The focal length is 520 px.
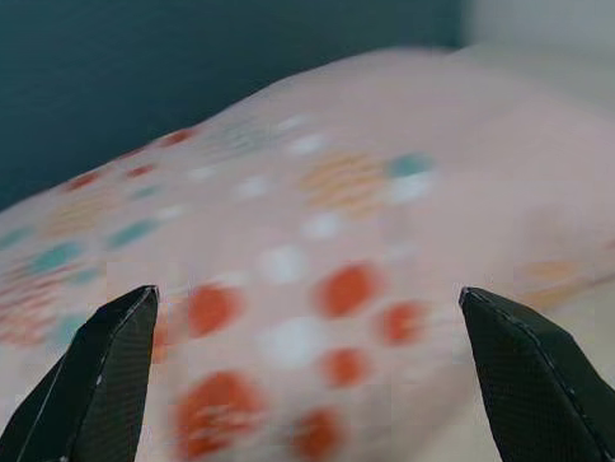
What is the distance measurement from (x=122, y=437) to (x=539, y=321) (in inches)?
2.96

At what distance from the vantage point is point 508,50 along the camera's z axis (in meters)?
0.90

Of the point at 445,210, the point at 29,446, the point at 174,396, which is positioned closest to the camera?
the point at 29,446

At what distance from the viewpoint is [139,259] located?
30.3 cm

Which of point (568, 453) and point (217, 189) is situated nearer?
point (568, 453)

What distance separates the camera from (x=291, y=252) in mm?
317

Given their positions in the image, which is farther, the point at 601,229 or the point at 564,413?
the point at 601,229

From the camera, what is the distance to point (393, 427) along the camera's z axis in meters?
0.32

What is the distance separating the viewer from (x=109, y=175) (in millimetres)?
418

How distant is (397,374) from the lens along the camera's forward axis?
305mm

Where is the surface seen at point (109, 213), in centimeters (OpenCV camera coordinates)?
(-13.9, -1.3, 35.2)

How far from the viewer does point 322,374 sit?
283 mm

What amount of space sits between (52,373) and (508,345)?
0.08m

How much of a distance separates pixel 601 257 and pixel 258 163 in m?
0.30

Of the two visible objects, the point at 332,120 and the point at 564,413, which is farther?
the point at 332,120

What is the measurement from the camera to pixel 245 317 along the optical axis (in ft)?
0.94

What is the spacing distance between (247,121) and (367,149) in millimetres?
128

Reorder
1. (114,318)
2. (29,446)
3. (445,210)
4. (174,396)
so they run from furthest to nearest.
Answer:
(445,210), (174,396), (114,318), (29,446)

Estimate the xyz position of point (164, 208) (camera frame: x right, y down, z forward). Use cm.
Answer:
(-9.8, -1.6, 34.4)

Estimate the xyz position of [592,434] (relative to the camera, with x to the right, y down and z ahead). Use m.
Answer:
(0.038, 0.027, 0.072)

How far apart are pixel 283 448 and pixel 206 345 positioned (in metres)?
0.07

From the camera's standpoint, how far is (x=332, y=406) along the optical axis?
0.28 meters

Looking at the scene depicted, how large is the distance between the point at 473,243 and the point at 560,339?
0.27m
